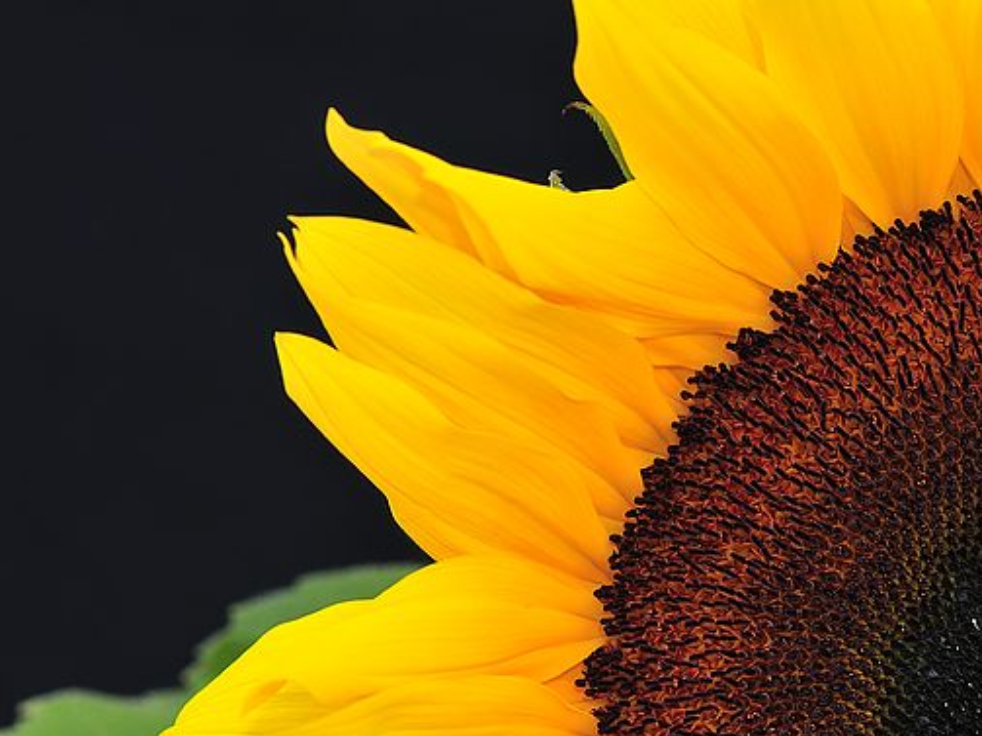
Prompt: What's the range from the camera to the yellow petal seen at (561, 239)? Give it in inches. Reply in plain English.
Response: The camera is 14.9 inches from the yellow petal seen at (561, 239).

